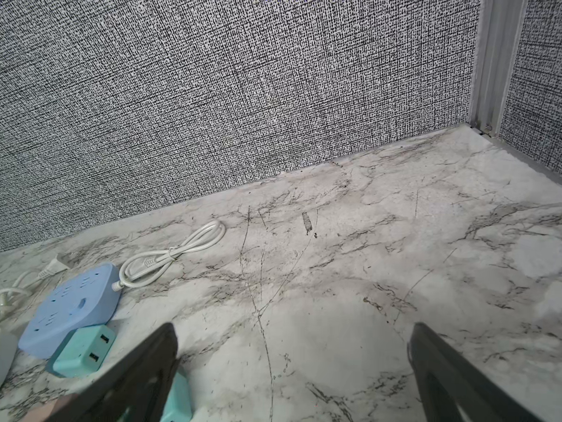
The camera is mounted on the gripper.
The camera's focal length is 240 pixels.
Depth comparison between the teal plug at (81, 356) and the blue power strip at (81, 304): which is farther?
the blue power strip
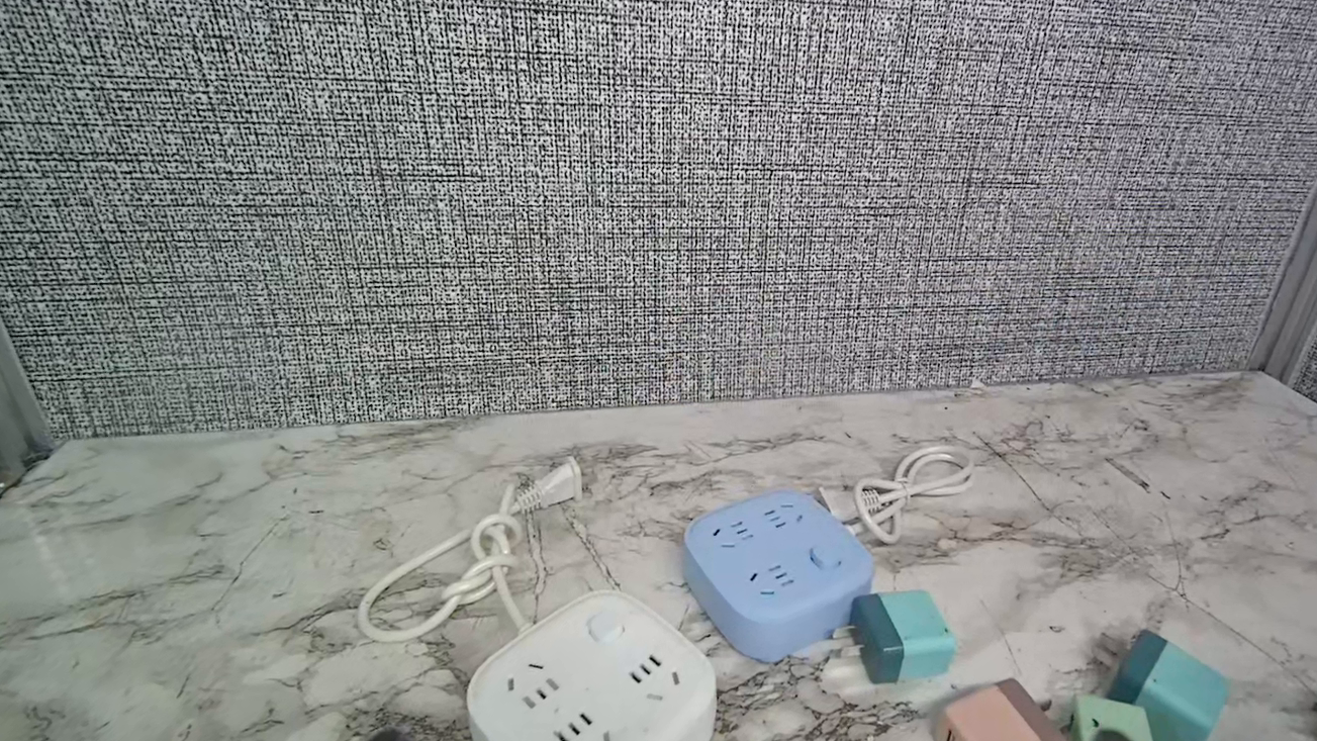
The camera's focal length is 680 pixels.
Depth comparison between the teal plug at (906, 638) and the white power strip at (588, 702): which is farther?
the teal plug
